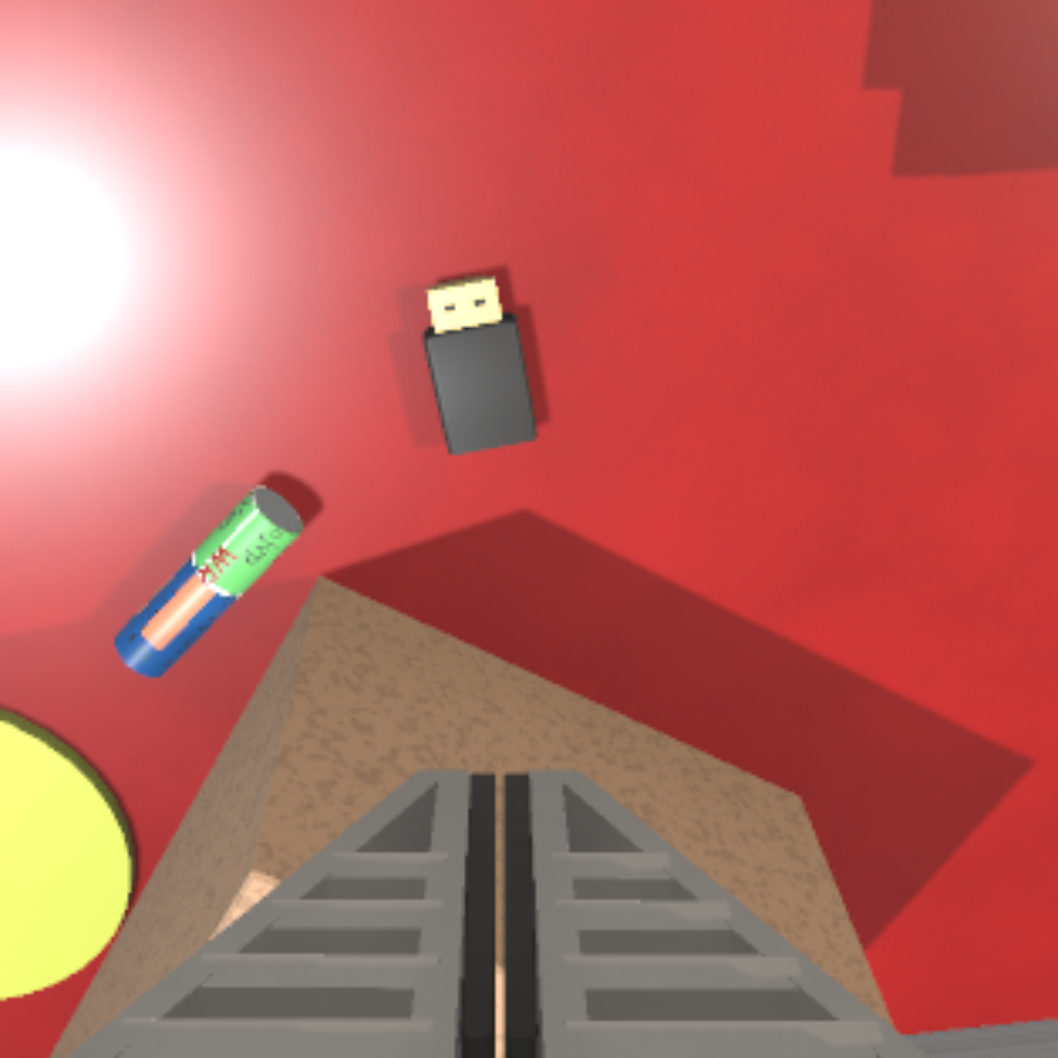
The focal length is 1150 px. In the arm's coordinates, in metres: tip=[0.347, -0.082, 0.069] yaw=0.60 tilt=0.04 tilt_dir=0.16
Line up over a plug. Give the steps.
Plug: pixel (476, 368)
Going straight down, the gripper lands at: (476, 335)
Error right in the picture ≈ 0.000 m
Error up in the picture ≈ -0.007 m
Picture right, in the arm's axes = (cos(yaw), sin(yaw)) = (cos(0.60), sin(0.60)) = (0.825, 0.565)
Picture up, in the arm's axes = (-sin(yaw), cos(yaw)) = (-0.565, 0.825)
Move = error right * picture right + error up * picture up = 0.000 * (0.825, 0.565) + (-0.007) * (-0.565, 0.825) = (0.004, -0.006) m
Goal = tip + move = (0.347, -0.082) + (0.004, -0.006) = (0.351, -0.088) m
Distance to move = sqrt(0.004^2 + (-0.006)^2) = 0.007 m
Lined up to begin with (within 0.02 m)? 0.007 < 0.02, so yes
